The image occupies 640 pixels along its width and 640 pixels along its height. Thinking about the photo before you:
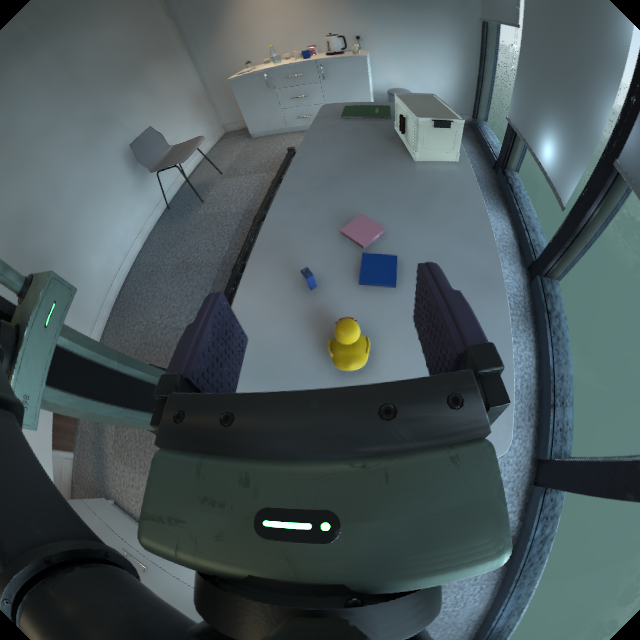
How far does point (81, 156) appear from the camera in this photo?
1.093 m

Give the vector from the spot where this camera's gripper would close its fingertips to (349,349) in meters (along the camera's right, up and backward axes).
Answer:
(0.048, -0.057, -0.298)

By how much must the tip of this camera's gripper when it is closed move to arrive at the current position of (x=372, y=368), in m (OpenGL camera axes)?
(0.092, -0.093, -0.317)

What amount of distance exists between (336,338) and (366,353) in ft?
0.191

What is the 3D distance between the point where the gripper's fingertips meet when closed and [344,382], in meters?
0.340

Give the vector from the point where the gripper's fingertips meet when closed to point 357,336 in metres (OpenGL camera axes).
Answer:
(0.059, -0.034, -0.283)

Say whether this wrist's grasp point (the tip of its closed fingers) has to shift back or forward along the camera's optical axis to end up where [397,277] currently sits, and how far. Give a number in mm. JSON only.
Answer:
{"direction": "forward", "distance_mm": 382}

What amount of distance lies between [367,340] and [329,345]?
6.5 centimetres

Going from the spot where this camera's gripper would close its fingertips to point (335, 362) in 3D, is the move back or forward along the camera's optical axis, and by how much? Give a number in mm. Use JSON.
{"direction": "forward", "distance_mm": 301}

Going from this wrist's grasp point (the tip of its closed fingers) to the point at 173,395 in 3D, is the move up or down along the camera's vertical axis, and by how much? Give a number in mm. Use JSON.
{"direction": "down", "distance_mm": 33}

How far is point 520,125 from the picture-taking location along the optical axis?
98.9cm

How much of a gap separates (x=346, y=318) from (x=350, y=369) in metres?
0.085

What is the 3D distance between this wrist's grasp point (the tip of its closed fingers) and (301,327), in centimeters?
37.6

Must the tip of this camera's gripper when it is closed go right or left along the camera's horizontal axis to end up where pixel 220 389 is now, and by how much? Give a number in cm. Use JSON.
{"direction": "left", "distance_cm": 4.7}

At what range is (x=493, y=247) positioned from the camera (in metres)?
0.503

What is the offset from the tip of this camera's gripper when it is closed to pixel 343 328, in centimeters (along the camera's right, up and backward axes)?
(3.6, -2.1, -27.8)

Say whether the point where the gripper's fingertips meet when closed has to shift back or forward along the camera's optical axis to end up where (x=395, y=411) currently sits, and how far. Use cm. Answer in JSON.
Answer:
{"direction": "back", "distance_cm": 7.2}

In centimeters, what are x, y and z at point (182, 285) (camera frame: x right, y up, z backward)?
(-96.0, 24.1, -163.3)

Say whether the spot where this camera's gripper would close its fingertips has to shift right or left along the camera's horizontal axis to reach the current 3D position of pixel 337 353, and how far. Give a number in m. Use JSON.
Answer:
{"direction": "right", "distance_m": 0.028}

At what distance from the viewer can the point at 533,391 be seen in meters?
0.970
